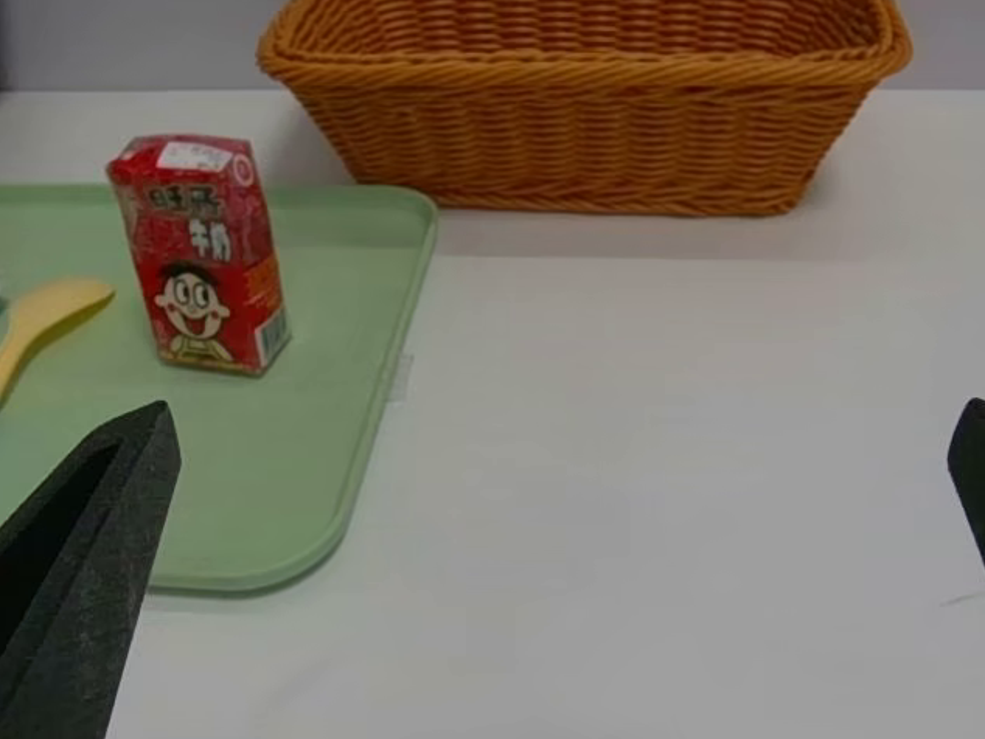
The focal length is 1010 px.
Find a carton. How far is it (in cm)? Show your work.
Pixel: (198, 253)
Opposite edges: (172, 135), (238, 372)
Apparent size = sqrt((238 - 172)^2 + (372 - 135)^2) = 246 px
Actual size ≈ 9.3 cm
Depth = focal length * actual size / apparent size = 1010 * 9.3 / 246 = 38.2 cm
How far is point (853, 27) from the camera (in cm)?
48.6
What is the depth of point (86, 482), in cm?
10.1
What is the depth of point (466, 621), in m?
0.32
